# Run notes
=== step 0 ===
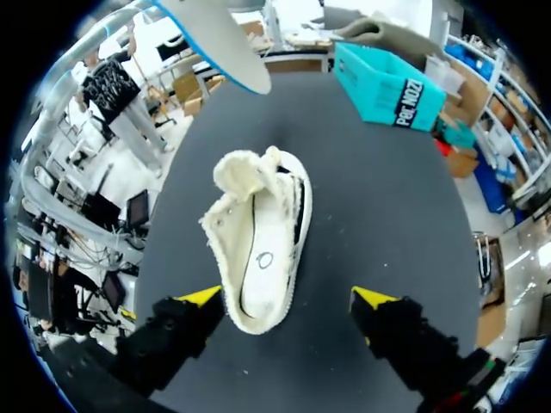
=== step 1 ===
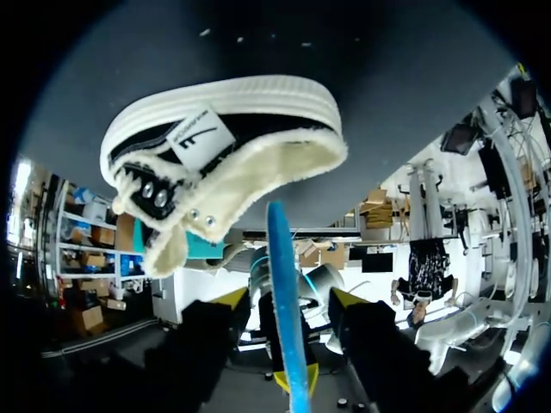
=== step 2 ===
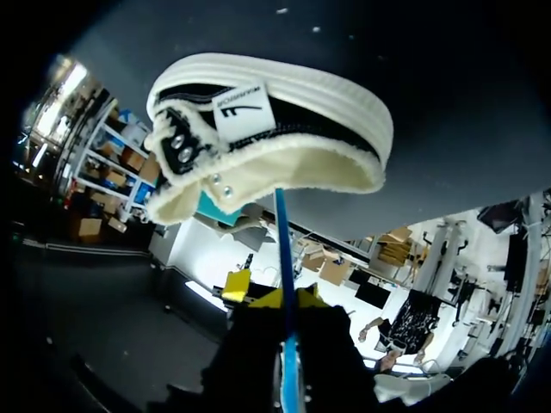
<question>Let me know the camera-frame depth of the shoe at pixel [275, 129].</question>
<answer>91 mm.</answer>
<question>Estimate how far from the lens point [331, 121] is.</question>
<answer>87 mm.</answer>
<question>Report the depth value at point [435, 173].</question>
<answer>113 mm.</answer>
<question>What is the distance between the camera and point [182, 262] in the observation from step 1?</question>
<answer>148 mm.</answer>
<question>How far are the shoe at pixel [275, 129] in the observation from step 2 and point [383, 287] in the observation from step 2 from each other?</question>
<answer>3567 mm.</answer>
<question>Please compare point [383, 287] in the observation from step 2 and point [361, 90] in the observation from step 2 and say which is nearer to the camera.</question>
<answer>Point [361, 90] in the observation from step 2.</answer>
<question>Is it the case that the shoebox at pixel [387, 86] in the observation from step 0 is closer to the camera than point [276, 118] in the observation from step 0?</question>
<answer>Yes.</answer>
